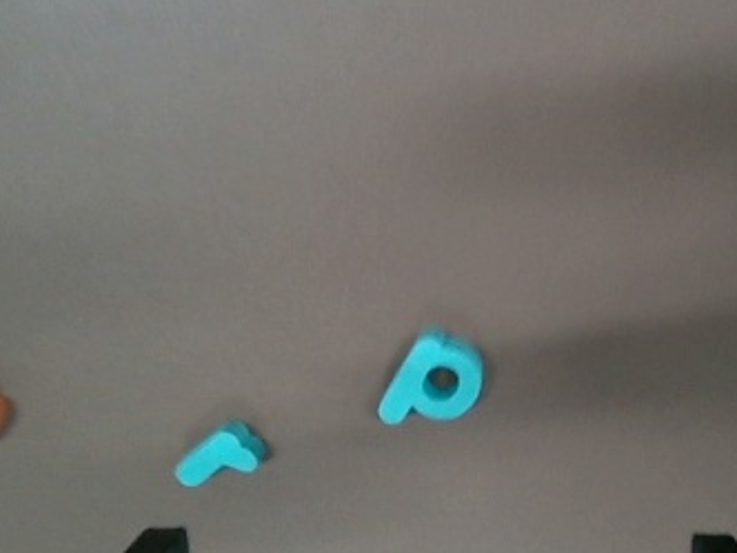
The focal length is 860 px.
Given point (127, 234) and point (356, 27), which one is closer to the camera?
point (356, 27)

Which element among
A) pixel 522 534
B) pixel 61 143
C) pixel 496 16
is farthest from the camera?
pixel 522 534

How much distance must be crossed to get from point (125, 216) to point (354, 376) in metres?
0.08

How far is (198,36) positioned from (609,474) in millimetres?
183

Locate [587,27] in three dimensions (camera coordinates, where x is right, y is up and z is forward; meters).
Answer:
(0.060, 0.068, 0.227)

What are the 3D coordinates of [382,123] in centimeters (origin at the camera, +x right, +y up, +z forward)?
(0.5, 4.4, 24.6)

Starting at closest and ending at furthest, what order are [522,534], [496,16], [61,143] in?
1. [496,16]
2. [61,143]
3. [522,534]

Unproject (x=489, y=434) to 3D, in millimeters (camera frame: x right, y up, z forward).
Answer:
(39, -50, 274)

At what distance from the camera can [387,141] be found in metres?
0.25

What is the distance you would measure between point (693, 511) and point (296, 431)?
0.13m

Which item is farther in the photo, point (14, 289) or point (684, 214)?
point (14, 289)

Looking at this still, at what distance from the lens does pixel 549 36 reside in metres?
0.23

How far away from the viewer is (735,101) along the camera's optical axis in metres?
0.23

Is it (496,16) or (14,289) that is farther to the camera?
(14,289)

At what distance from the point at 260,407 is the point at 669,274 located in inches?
5.30

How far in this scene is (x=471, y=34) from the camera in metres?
0.23

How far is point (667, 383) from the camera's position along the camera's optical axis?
10.19 inches

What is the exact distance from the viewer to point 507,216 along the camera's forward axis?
24.9 cm

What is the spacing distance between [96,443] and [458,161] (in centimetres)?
15.1

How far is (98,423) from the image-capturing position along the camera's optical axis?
0.29m

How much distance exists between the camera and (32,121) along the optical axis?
0.863 feet

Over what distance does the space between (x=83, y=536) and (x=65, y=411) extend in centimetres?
4.7

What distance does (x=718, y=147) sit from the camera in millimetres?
232
